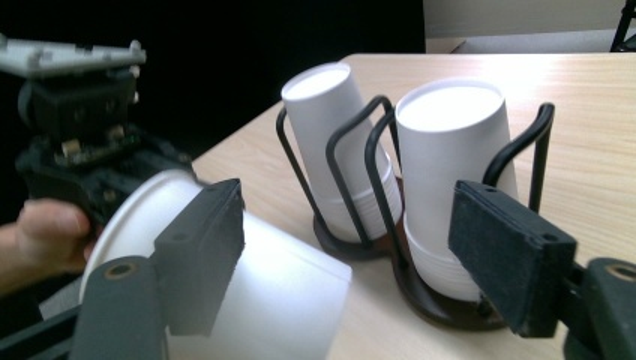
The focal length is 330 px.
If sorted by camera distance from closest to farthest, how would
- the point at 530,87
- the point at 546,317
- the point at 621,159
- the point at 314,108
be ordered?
1. the point at 546,317
2. the point at 314,108
3. the point at 621,159
4. the point at 530,87

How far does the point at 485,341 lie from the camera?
207 mm

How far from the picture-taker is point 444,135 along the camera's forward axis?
15.4 cm

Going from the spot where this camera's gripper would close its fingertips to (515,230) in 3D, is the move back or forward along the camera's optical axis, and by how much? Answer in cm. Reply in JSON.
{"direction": "back", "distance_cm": 5.2}

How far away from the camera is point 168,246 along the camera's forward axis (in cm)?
6.6

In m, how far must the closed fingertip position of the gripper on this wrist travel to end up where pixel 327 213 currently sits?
0.170

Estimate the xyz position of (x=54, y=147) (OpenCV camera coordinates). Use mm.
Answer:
(-148, -18, 183)

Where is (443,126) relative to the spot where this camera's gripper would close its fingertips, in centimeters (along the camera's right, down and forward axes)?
(5.2, -3.2, 4.4)

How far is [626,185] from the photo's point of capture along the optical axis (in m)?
0.258

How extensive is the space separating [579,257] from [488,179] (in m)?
0.143

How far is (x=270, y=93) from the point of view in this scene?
116.8 cm

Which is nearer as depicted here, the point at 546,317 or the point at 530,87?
the point at 546,317

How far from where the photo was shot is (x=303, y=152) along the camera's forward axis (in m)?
0.256

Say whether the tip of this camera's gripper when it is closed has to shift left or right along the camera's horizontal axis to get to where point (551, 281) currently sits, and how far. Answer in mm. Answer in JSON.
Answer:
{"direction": "right", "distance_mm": 31}

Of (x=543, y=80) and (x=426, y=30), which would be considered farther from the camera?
(x=426, y=30)

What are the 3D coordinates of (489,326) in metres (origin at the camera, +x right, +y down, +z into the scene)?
(0.109, 0.093, 0.205)

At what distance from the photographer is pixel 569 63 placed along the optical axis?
1.359 feet

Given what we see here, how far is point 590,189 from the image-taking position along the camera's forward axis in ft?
0.870

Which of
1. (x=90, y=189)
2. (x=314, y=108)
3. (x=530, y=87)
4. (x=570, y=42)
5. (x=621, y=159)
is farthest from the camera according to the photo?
(x=570, y=42)

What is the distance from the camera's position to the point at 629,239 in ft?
0.740

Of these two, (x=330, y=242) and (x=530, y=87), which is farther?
(x=530, y=87)

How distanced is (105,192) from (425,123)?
6.63 inches

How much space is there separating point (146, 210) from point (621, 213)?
0.315 m

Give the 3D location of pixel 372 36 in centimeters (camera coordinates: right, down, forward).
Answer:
(21.9, -56.6, 128.7)

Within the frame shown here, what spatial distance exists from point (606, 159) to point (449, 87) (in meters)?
0.203

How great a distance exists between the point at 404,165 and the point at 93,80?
0.608 ft

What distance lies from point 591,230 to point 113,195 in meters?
0.318
